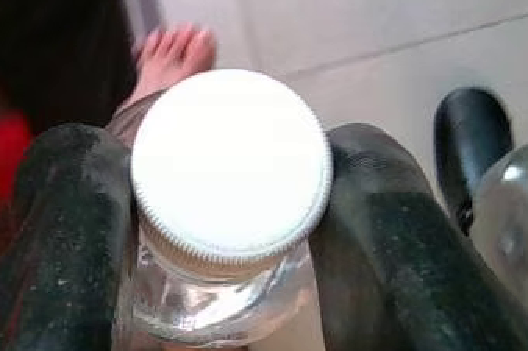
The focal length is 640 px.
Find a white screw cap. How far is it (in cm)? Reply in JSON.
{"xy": [231, 164], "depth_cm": 8.6}
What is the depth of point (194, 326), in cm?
11.9
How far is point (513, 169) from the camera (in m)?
0.304
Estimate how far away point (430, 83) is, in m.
0.631
